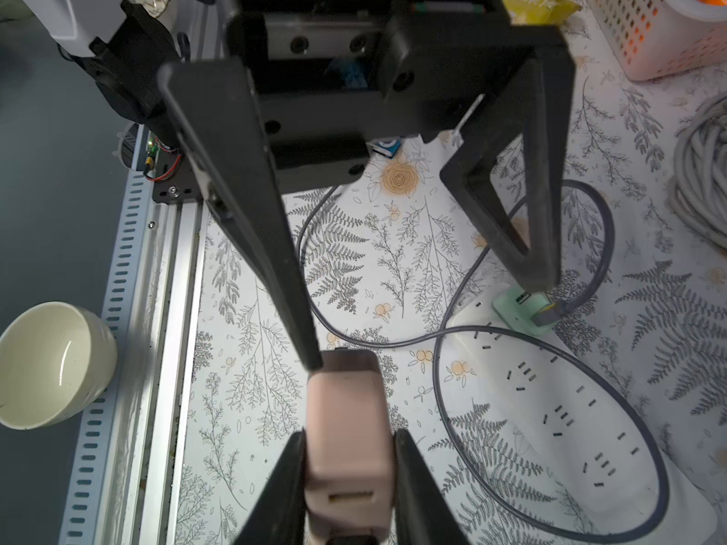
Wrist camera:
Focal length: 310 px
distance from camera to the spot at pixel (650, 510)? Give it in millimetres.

~252 mm.

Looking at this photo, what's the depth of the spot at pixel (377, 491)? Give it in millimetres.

~75 mm.

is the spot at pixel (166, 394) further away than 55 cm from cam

No.

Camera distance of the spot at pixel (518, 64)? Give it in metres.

~0.12 m.

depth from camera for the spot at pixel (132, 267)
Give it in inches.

~15 in.

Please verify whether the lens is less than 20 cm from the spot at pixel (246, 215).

Yes.

